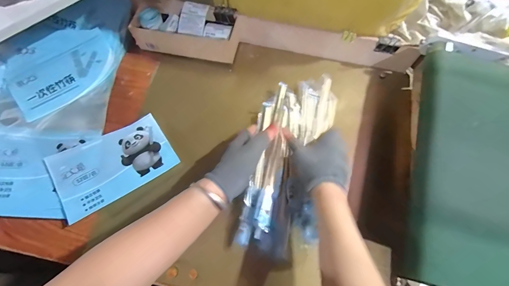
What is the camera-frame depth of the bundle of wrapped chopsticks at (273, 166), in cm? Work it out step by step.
Opposite edges: (324, 74), (285, 259)
Physical size across the line of sight ≈ 32.8 cm
Apparent size = sqrt((324 - 285)^2 + (259 - 74)^2) = 189 px
Focal length ≈ 270 px
Distance from the camera = focal length * physical size / apparent size = 270 * 32.8 / 189 = 46.9 cm
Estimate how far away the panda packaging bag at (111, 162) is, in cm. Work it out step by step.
Opposite edges: (56, 192), (166, 137)
Physical size across the line of sight ≈ 21.7 cm
Apparent size = sqrt((166 - 56)^2 + (192 - 137)^2) = 123 px
Distance from the camera = focal length * physical size / apparent size = 270 * 21.7 / 123 = 47.6 cm
